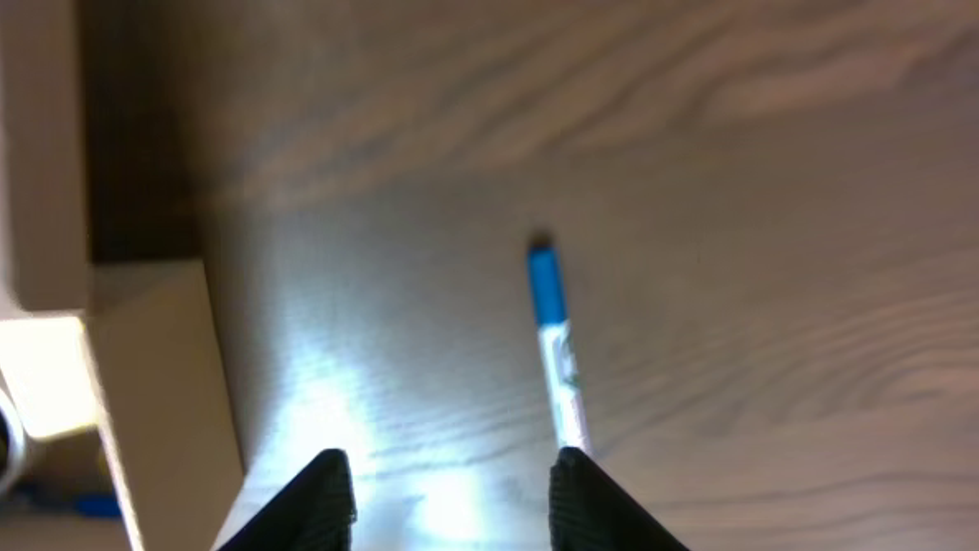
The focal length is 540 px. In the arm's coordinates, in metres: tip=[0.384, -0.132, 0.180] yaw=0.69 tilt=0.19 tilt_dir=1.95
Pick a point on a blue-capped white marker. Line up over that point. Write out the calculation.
Blue-capped white marker: pixel (544, 271)
Where the gripper would land: (430, 274)
Offset right in the image: about 0.057 m
Offset up in the image: about 0.003 m
Image right, in the arm's axes = (cos(yaw), sin(yaw)) = (cos(0.69), sin(0.69)) = (0.771, 0.637)
Image up, in the arm's axes = (-sin(yaw), cos(yaw)) = (-0.637, 0.771)
Move = offset right * image right + offset up * image up = 0.057 * (0.771, 0.637) + 0.003 * (-0.637, 0.771) = (0.042, 0.039) m
Goal = tip + move = (0.384, -0.132) + (0.042, 0.039) = (0.426, -0.093) m
Distance to move = sqrt(0.042^2 + 0.039^2) = 0.057 m
Lined up to begin with (within 0.02 m)? 0.057 >= 0.02, so no
